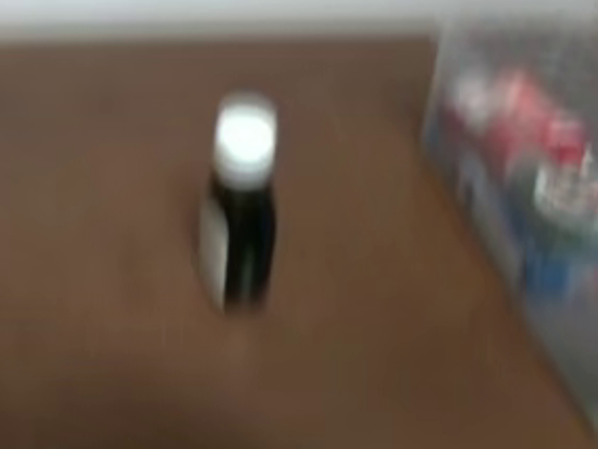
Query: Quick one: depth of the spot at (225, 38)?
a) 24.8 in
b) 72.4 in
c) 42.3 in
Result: a
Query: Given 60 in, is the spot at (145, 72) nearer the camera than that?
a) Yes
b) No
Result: a
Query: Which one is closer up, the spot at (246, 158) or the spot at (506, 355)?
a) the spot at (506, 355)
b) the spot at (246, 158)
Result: b
